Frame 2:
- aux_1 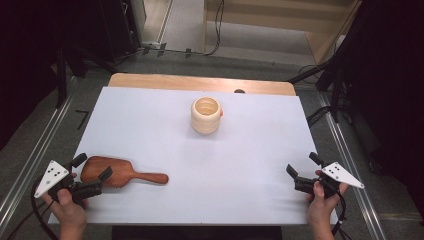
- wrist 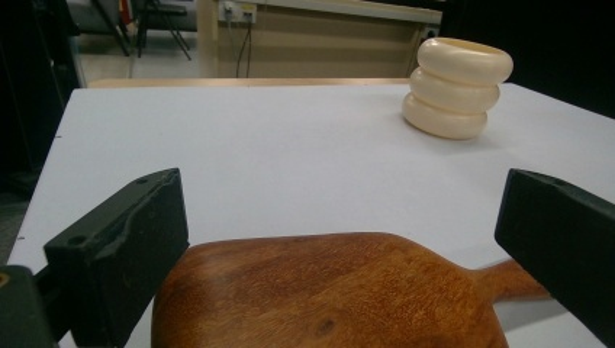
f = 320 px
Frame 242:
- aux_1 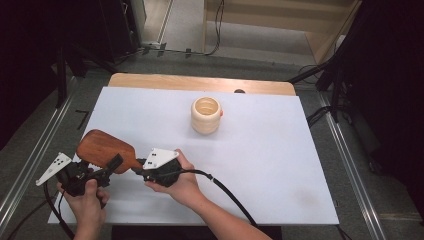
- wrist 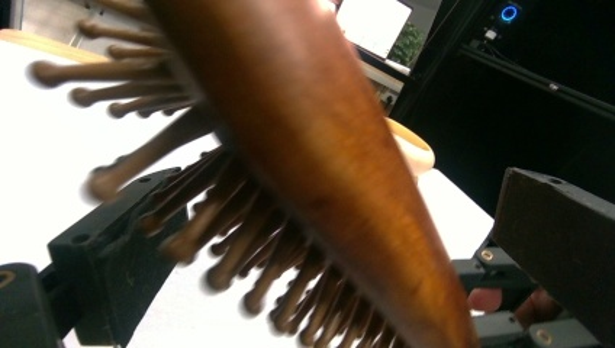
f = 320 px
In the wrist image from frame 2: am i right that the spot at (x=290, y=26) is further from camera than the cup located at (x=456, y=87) Yes
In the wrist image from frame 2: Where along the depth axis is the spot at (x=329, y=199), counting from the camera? 247 mm
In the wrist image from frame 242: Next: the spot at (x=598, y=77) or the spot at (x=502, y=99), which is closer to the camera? The spot at (x=598, y=77)
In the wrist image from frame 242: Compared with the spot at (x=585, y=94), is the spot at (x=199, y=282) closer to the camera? Yes
